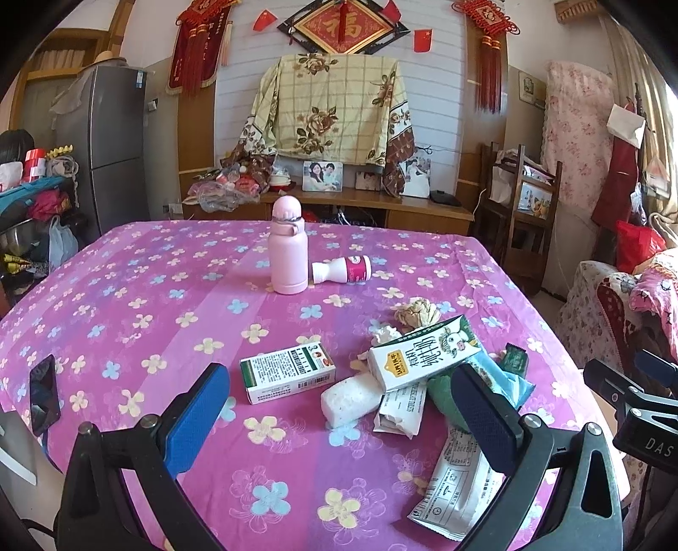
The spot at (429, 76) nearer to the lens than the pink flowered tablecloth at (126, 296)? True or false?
false
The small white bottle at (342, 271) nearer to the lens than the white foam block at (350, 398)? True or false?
false
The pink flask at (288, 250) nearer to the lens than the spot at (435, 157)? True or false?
true
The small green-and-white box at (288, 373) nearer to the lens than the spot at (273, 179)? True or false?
true
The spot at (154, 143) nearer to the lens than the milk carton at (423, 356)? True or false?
false
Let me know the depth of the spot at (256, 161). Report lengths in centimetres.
about 139.1 cm
